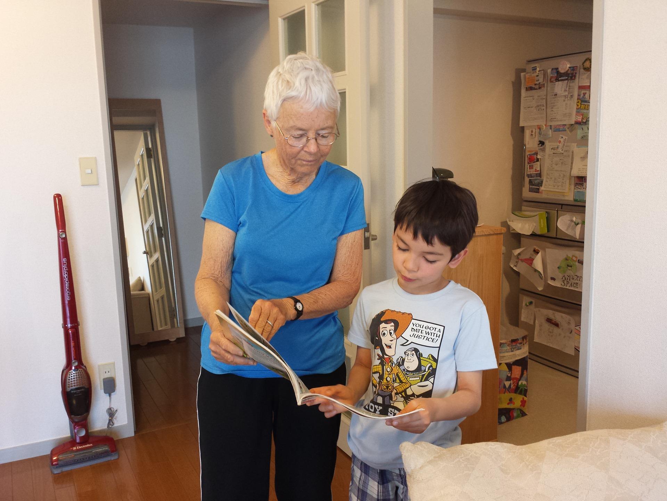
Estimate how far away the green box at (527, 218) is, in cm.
362.9
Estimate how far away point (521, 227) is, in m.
3.706
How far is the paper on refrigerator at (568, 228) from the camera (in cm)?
342.8
